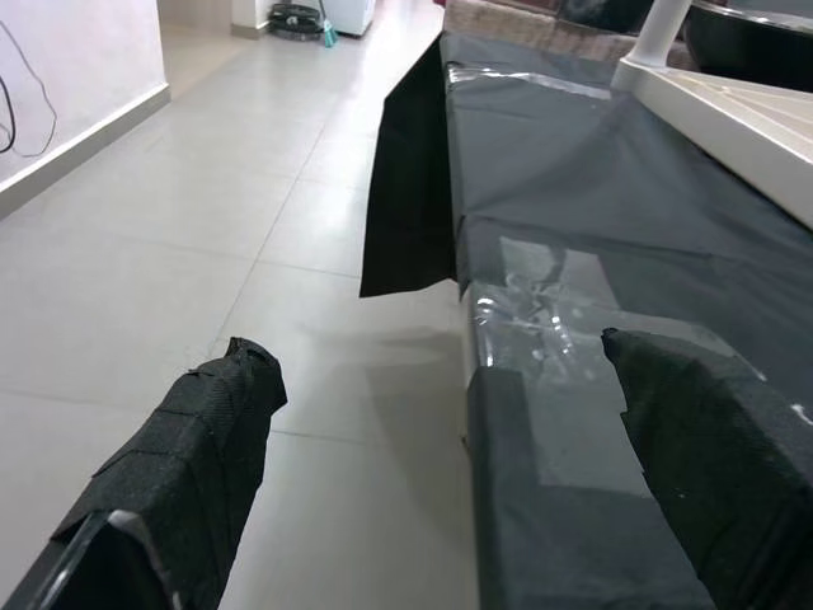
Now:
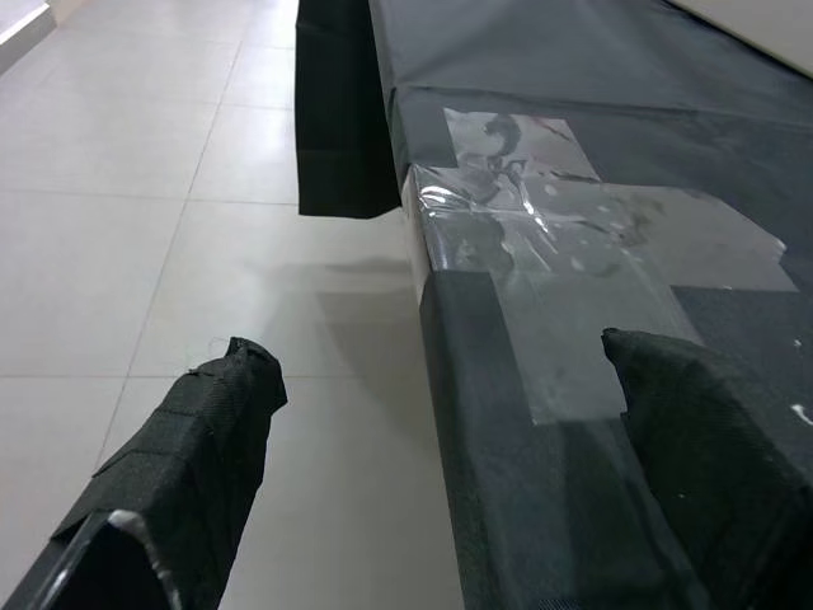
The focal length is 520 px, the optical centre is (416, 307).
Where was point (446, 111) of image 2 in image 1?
[502, 239]
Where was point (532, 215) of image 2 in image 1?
[560, 331]
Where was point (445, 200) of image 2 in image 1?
[494, 312]
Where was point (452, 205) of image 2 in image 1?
[500, 317]
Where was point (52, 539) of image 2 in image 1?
on the gripper
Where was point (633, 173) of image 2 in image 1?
[647, 305]
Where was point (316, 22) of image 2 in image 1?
[397, 126]
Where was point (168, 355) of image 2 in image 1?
hidden
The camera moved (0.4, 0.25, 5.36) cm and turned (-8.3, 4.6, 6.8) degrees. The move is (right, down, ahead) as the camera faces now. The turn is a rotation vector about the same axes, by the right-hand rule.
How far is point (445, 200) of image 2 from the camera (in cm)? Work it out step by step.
Match in image 1: (494, 312)
Lens distortion: small
Without the rotation = (494, 312) rotated by (8.3, -4.6, -6.8) degrees = (448, 230)
Disparity in y = 230 − 200 = 30 px
Pixels from centre = 230 − 307 = -77 px
Depth = (focal length × move down − pixels from centre × move ahead) ÷ disparity = (520 × 0.25 − (-77) × 5.36) ÷ 30 = (130 − (-412.72)) ÷ 30 = 542.72 ÷ 30 = 18.1 cm
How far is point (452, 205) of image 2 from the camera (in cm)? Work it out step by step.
Match in image 1: (500, 317)
Lens distortion: small
Without the rotation = (500, 317) rotated by (8.3, -4.6, -6.8) degrees = (454, 234)
Disparity in y = 234 − 205 = 29 px
Pixels from centre = 234 − 307 = -73 px
Depth = (focal length × move down − pixels from centre × move ahead) ÷ disparity = (520 × 0.25 − (-73) × 5.36) ÷ 29 = (130 − (-391.28)) ÷ 29 = 521.28 ÷ 29 = 18.0 cm
